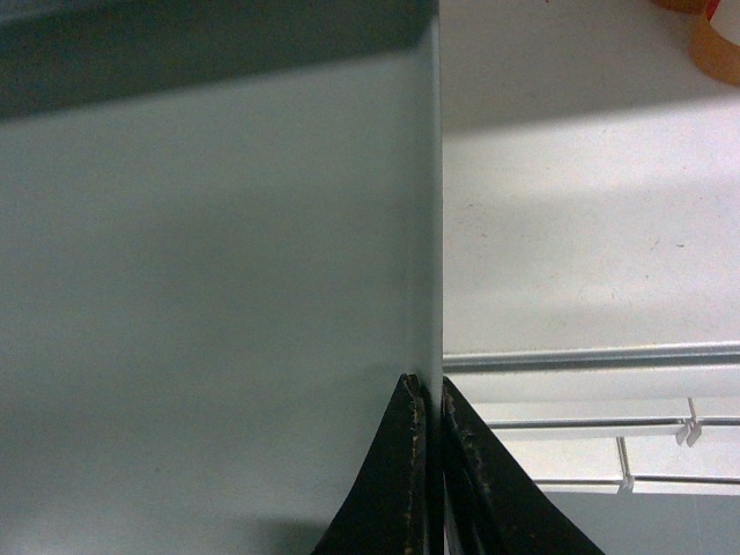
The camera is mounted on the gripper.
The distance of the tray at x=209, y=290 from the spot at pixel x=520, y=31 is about 27.6 cm.
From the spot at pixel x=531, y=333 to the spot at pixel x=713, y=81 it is 17.8 cm.
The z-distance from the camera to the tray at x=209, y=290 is 12.6 cm.
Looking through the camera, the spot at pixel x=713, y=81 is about 25.0 cm away.
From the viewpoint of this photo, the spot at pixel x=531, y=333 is 21.3 cm away.
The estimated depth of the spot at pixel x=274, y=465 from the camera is 10.8 cm.
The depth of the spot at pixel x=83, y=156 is 14.7 cm.
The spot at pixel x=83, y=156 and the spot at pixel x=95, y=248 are 3.3 cm apart.
